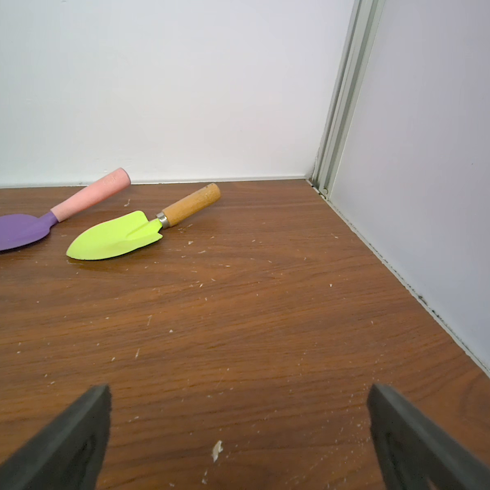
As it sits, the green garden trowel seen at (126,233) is 30 millimetres tall.
